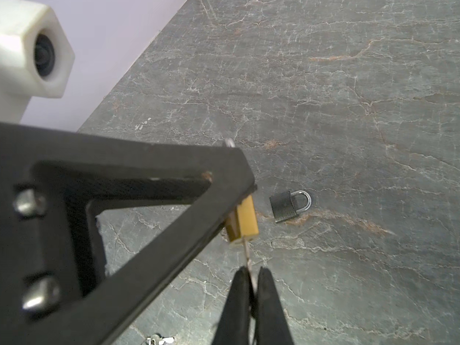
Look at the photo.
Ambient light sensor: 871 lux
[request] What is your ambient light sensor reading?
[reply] My ambient light sensor reads 871 lux.
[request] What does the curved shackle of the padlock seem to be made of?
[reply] It seems to be made of shiny, silvery metal.
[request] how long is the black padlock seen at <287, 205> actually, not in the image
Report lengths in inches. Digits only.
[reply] 2.1
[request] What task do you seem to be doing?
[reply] Possibly reaching to pick up a padlock
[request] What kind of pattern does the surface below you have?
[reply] It is dark grey with thin, pale and brownish veins running through it, like stone.
